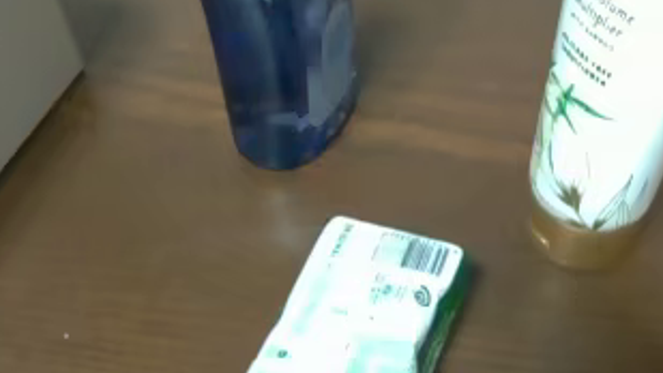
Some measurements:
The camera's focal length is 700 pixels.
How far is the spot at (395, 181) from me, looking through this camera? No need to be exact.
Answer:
30 cm
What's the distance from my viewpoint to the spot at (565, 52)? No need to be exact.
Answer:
21 cm
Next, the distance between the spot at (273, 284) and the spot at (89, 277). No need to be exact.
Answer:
7 cm
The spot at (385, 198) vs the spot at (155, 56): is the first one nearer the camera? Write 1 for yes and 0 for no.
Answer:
1
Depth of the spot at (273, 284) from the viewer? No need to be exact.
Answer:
27 cm
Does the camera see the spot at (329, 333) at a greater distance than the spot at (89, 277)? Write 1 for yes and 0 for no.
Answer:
0
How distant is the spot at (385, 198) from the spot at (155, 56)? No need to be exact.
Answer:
15 cm
